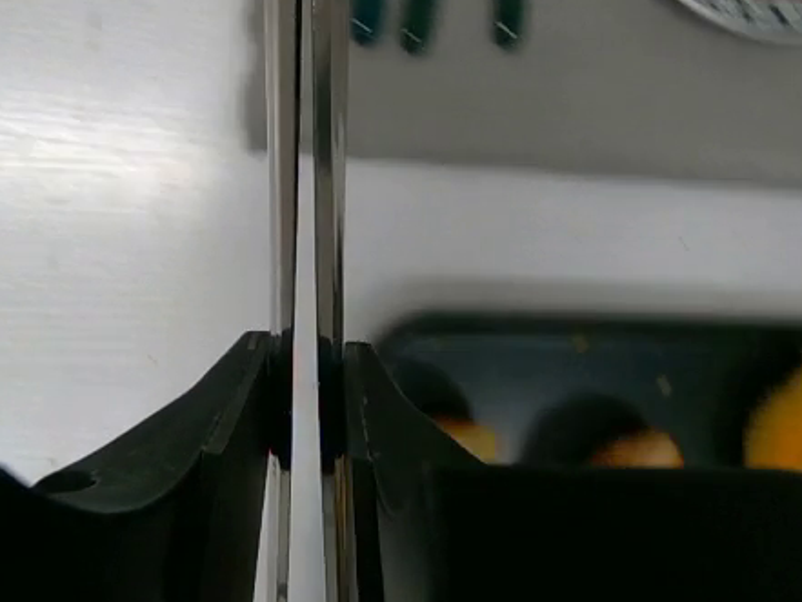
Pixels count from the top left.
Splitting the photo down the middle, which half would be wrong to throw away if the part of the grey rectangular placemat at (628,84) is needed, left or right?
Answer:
right
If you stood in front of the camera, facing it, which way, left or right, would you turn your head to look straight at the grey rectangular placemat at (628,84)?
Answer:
left
